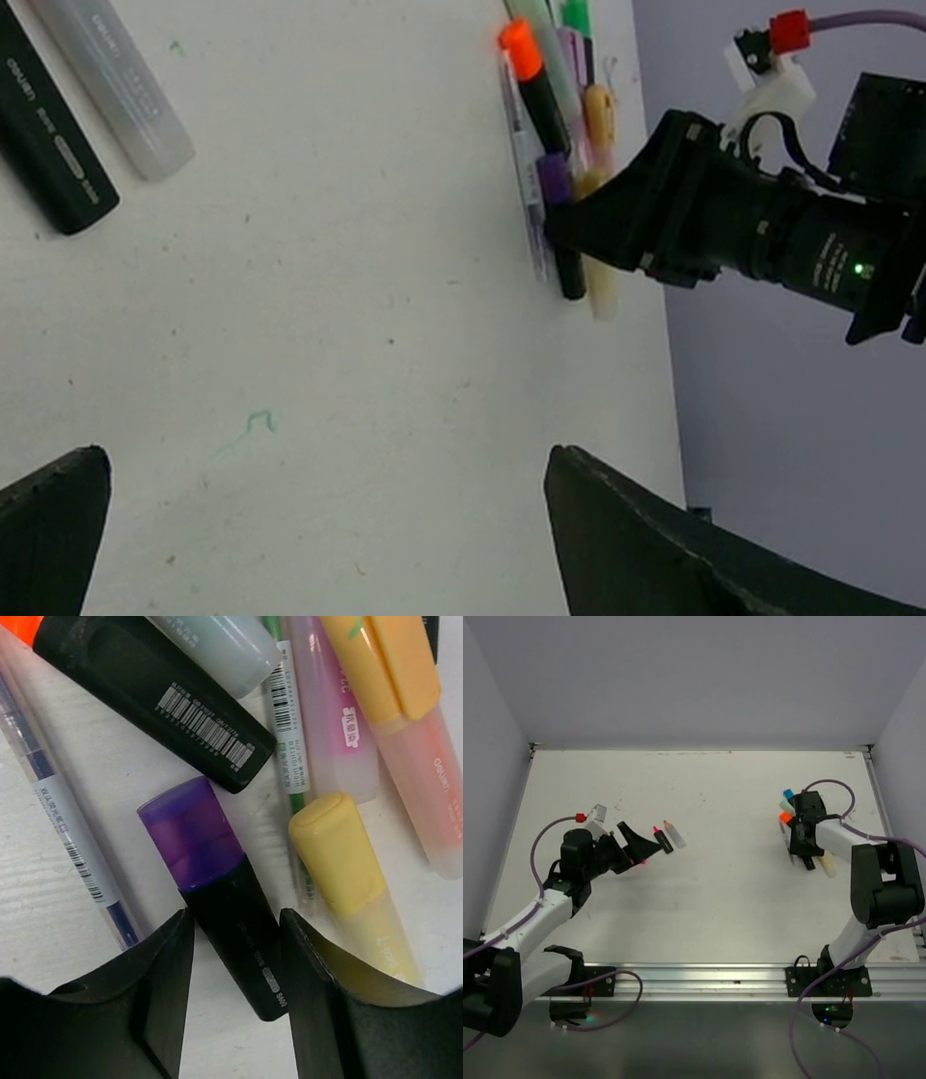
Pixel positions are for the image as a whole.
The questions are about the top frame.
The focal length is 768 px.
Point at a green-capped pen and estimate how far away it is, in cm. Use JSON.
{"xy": [576, 13], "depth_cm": 58.9}
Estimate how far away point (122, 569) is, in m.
0.253
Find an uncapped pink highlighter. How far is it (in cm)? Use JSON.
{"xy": [4, 97], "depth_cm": 21.8}
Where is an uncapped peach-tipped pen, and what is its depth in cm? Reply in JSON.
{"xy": [92, 38], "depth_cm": 24.3}
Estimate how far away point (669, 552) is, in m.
0.092
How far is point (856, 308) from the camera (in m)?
0.386
